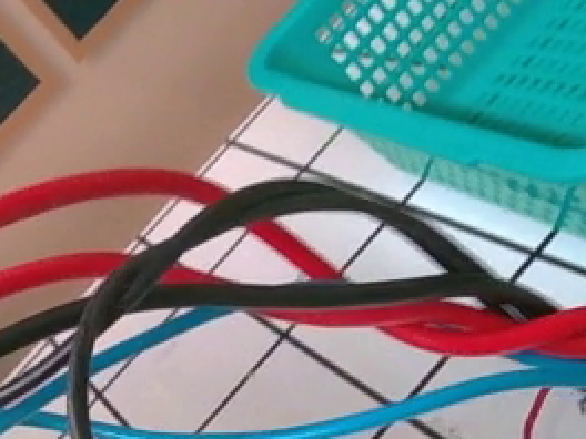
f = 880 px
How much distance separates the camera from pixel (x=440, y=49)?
That's 54.0 centimetres.
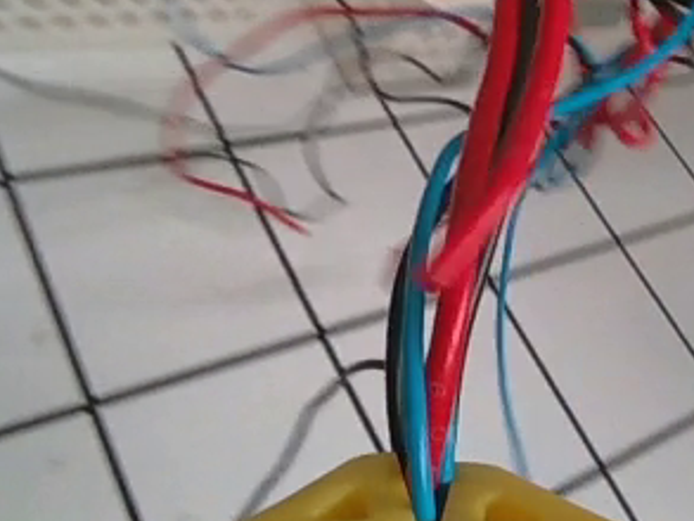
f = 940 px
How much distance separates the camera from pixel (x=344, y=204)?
That's 44.3 centimetres.
